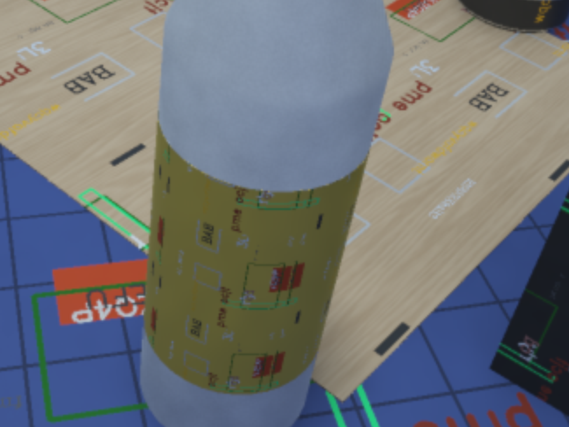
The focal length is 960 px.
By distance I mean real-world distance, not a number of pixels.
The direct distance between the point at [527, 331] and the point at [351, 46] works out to 204 mm.
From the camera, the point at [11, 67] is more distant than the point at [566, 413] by 129 mm.
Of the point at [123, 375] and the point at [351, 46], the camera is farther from the point at [123, 375].
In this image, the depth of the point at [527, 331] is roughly 442 mm.
